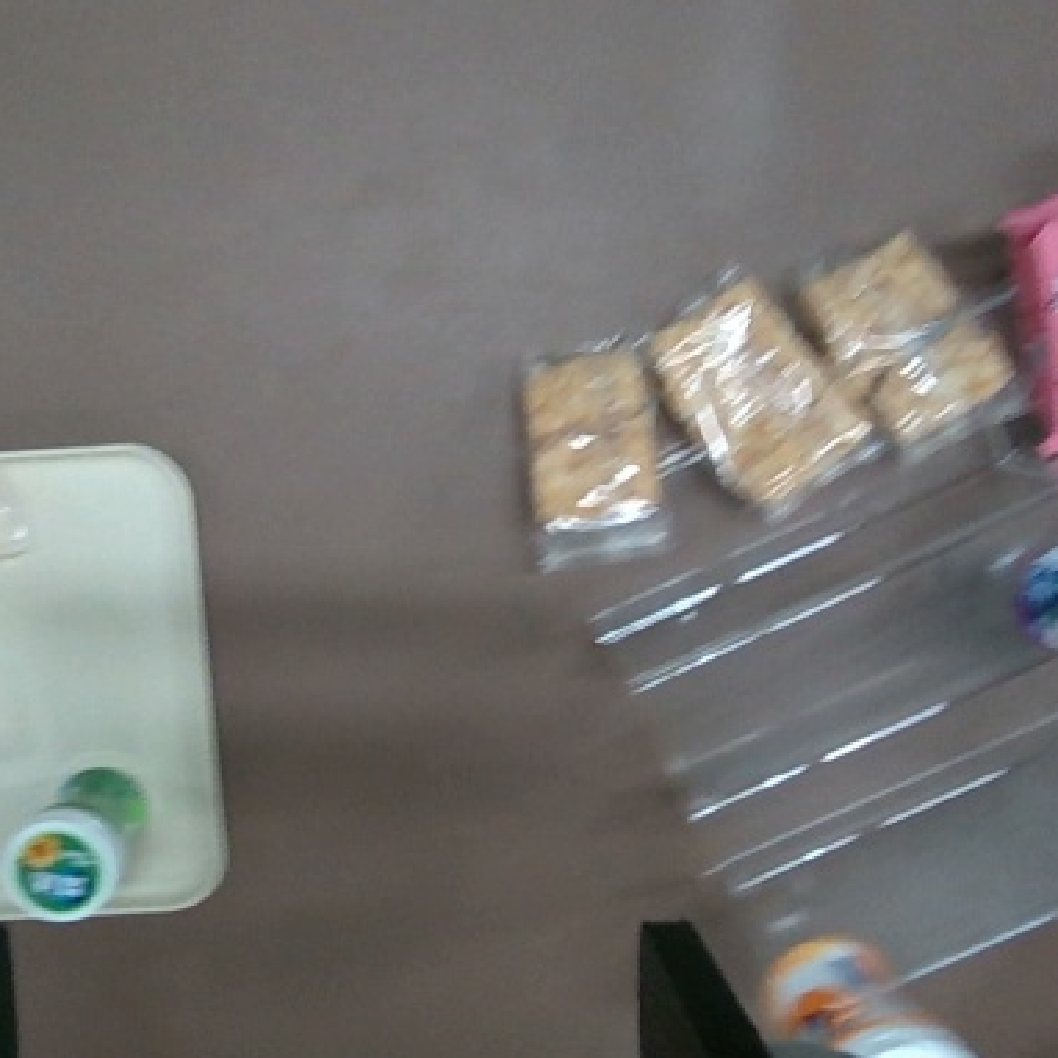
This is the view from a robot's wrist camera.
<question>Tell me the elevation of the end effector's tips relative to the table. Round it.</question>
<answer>about 44 centimeters</answer>
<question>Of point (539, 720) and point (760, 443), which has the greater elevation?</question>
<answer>point (760, 443)</answer>
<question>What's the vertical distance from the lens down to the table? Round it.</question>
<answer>about 58 centimeters</answer>
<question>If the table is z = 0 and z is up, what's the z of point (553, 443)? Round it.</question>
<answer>about 4 centimeters</answer>
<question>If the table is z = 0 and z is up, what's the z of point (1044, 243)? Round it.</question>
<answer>about 7 centimeters</answer>
